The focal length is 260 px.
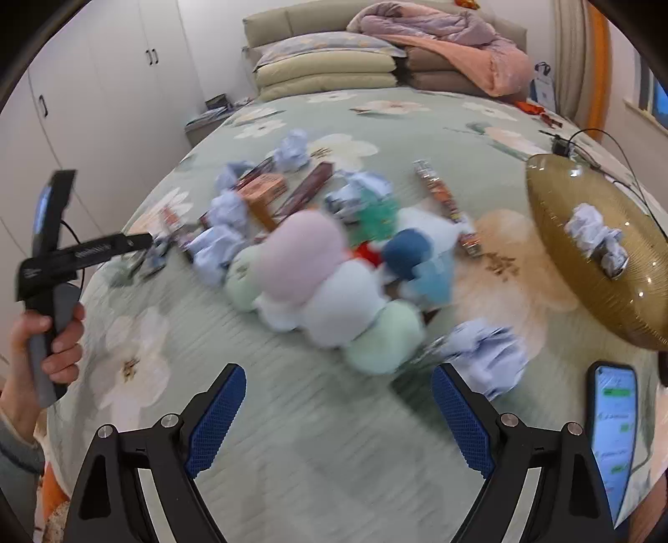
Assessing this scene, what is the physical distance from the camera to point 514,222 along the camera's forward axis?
224 mm

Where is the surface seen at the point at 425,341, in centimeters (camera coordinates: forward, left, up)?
(16.5, -5.9, -3.1)

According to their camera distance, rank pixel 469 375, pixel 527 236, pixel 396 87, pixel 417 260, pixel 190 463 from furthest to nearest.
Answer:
pixel 396 87, pixel 527 236, pixel 417 260, pixel 469 375, pixel 190 463

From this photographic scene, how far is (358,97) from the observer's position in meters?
0.65

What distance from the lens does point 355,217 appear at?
0.22 meters

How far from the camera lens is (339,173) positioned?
12.09 inches

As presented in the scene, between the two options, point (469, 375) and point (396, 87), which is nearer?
point (469, 375)

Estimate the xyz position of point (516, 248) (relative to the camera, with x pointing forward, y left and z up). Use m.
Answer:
(0.203, -0.173, 0.046)

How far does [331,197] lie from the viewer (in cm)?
22.0

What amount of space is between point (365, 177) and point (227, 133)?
23.53 inches

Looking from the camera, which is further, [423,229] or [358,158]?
[358,158]

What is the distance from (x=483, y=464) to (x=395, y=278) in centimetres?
13.8

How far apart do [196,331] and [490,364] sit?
0.694ft

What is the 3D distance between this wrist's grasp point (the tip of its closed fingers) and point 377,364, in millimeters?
26

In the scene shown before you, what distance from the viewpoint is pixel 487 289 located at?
180mm

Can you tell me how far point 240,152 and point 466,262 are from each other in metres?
0.46

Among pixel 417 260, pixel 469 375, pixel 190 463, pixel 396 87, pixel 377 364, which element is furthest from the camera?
pixel 396 87

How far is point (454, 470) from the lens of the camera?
0.11 m

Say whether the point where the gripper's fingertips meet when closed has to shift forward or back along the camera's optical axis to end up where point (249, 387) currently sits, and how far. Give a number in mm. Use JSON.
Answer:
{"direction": "forward", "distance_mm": 30}

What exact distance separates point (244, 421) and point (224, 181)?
11.60 inches

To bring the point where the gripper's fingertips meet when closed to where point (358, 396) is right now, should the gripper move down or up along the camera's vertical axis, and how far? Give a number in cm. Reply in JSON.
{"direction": "down", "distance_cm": 2.5}

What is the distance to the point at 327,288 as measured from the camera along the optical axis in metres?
0.13

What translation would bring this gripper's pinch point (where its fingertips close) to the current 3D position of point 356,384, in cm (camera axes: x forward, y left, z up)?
(2.5, -1.1, -1.9)

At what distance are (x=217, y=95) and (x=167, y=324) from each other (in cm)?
194.6

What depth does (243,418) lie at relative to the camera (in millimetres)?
147

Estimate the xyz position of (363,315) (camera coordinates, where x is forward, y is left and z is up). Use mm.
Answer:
(135, -14, -10)
